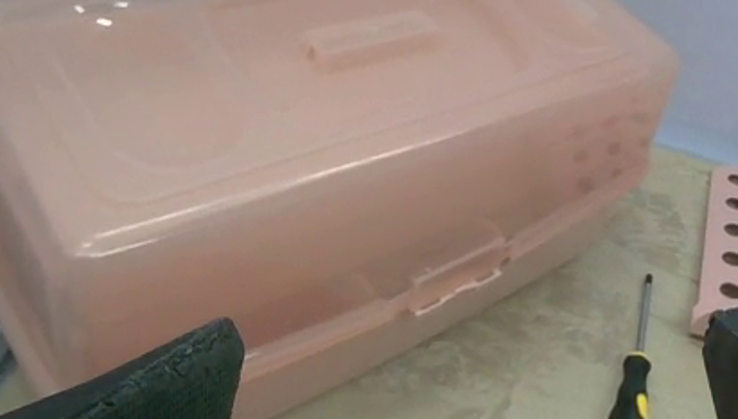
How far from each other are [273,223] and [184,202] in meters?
0.041

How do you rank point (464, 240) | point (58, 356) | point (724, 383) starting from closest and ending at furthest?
point (724, 383) < point (58, 356) < point (464, 240)

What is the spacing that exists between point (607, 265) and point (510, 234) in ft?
0.634

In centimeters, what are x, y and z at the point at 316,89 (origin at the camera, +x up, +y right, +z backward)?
(6.2, -2.5, -41.2)

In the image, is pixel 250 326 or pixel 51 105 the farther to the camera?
pixel 250 326

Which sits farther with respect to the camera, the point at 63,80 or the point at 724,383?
the point at 63,80

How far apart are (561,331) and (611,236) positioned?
0.128 metres

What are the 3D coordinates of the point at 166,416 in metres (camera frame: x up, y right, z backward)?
(-0.030, -0.028, -0.121)

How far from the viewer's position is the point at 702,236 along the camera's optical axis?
679mm

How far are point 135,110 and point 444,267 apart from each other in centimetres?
18.4

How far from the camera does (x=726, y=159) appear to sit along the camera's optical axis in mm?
782

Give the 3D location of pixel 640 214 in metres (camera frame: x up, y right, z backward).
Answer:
(-0.005, 0.253, -0.691)

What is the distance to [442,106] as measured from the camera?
0.422 m

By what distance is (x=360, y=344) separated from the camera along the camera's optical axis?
0.478 m

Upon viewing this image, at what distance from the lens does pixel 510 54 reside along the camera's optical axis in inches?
18.20

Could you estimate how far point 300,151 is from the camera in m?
0.379

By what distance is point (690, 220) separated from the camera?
0.695 meters

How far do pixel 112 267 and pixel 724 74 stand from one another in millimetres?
631

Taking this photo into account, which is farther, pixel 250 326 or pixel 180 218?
pixel 250 326

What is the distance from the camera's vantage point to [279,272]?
388mm

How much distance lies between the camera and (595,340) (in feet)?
1.914

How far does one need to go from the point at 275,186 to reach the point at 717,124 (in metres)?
0.584

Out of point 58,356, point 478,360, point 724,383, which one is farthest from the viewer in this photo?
point 478,360
